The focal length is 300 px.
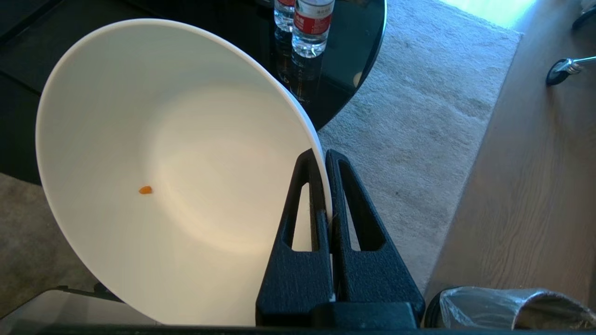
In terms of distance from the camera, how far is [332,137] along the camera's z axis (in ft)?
3.304

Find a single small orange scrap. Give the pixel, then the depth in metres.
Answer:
[145,189], 0.174 metres

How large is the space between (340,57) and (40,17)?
0.571 m

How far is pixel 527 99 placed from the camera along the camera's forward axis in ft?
3.728

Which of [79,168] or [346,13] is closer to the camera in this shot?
[79,168]

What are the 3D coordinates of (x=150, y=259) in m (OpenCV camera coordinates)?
(-0.081, 0.050, 0.162)

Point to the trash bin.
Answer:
[508, 304]

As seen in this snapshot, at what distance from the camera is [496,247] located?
2.976 feet

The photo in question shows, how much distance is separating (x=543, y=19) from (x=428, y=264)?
48.98 inches

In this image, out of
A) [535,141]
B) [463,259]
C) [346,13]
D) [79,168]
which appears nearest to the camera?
[79,168]

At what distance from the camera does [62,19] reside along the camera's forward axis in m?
0.564

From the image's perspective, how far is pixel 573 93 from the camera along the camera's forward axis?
116.6 centimetres

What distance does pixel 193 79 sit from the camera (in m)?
0.147

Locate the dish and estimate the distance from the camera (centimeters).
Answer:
(167, 171), 17.8 centimeters

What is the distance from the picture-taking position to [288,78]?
55.4 cm

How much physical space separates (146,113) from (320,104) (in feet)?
1.316

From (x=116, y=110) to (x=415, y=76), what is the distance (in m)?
1.161

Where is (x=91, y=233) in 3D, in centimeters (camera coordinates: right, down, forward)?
(-10.1, 3.3, 14.6)

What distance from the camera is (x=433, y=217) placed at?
0.922m

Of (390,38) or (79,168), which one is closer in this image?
(79,168)
